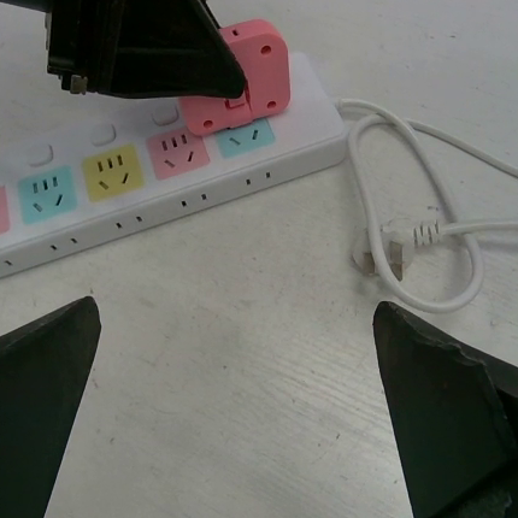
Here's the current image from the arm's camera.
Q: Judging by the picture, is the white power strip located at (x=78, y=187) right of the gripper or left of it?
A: Left.
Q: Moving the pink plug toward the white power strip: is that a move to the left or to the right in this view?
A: Left.
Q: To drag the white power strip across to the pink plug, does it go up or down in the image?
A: Up.
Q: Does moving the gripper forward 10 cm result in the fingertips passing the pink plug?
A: No.
